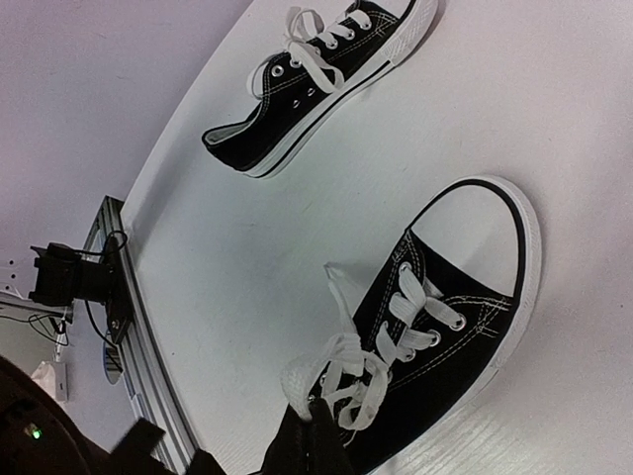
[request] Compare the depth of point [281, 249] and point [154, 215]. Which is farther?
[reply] point [154, 215]
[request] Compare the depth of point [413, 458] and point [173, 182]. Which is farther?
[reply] point [173, 182]
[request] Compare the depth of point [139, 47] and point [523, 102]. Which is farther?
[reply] point [139, 47]
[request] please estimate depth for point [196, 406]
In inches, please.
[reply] 12.6 in
